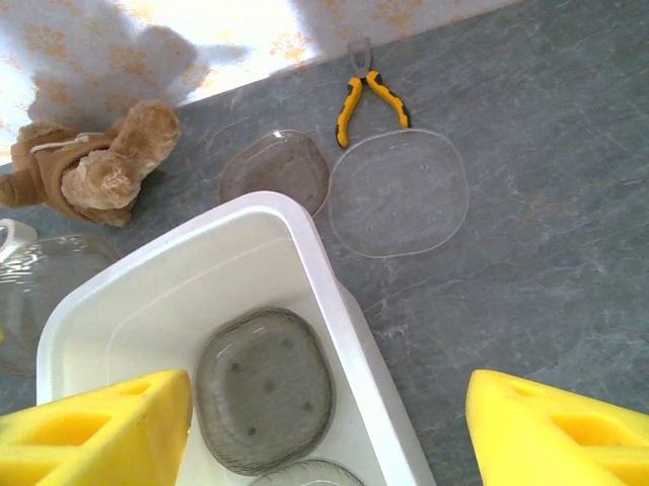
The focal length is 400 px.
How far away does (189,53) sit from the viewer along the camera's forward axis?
1.726 ft

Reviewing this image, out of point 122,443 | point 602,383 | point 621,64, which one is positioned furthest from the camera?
point 621,64

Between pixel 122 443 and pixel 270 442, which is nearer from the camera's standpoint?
pixel 122 443

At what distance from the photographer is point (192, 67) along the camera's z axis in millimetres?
549

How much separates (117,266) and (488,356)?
0.315m

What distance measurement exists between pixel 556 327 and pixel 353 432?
202mm

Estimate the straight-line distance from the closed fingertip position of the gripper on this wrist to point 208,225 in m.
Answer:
0.208

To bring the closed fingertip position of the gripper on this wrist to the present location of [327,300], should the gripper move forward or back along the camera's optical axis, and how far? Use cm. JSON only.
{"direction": "forward", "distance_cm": 13.6}

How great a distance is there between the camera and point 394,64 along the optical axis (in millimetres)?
498

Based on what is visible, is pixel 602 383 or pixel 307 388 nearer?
pixel 602 383

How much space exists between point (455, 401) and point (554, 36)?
1.319ft

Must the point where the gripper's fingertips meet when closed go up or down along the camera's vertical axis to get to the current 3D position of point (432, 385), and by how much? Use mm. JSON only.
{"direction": "down", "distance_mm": 96}

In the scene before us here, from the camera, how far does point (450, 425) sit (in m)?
0.340

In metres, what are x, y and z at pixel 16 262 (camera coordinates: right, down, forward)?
(-0.477, 0.035, 0.600)

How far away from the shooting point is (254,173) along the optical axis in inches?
20.19

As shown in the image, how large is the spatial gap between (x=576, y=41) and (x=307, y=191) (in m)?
0.336

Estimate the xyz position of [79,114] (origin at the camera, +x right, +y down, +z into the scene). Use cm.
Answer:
(-39.5, -19.8, 62.3)

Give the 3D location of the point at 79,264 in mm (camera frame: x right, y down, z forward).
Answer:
(-357, 36, 564)

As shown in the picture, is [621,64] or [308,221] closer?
[308,221]

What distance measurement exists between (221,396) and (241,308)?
0.094 meters

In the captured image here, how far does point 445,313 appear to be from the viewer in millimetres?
374

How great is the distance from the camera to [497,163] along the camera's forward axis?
40.6cm

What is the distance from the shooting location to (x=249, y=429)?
389 mm

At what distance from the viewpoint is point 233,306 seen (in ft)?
1.279

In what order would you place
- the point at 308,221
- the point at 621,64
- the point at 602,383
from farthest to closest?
the point at 621,64 > the point at 602,383 > the point at 308,221

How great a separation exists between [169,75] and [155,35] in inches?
2.58

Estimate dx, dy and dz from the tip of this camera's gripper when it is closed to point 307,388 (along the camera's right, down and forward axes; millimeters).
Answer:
(-20, 108, 288)
